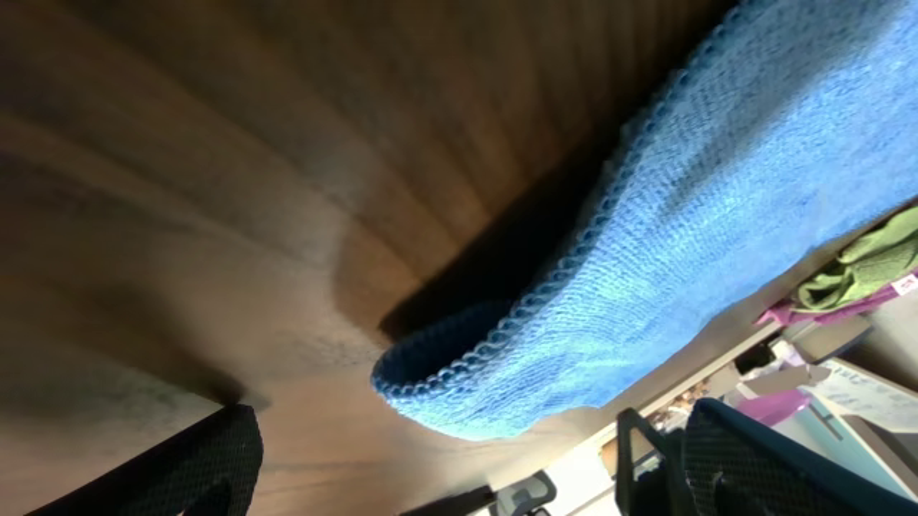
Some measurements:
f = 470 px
> State the gripper-frame displacement from the fingertips to the blue cloth at (x=766, y=159). Measure in mm. Answer in a sentence.
Relative to the gripper's fingertips, the blue cloth at (x=766, y=159) is positioned 83 mm right, 41 mm up and 53 mm forward.
